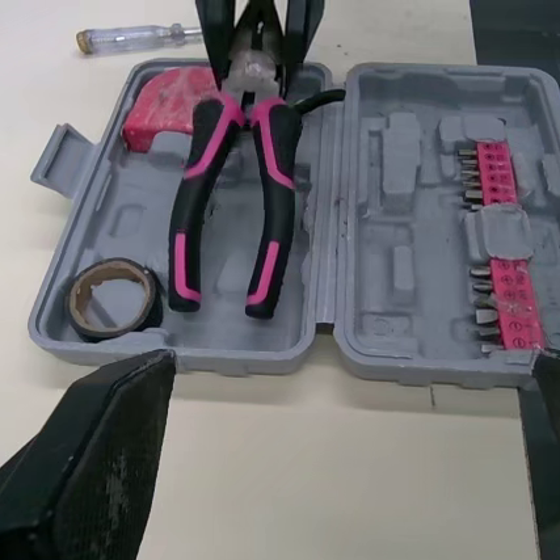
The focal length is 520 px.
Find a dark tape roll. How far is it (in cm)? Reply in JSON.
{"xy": [109, 269], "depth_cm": 23.1}
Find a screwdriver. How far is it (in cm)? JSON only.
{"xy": [133, 38], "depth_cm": 35.1}
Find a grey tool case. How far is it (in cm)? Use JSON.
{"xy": [386, 248], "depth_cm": 24.1}
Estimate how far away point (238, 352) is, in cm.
20.2
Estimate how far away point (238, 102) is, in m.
0.232
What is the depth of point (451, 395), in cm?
21.1
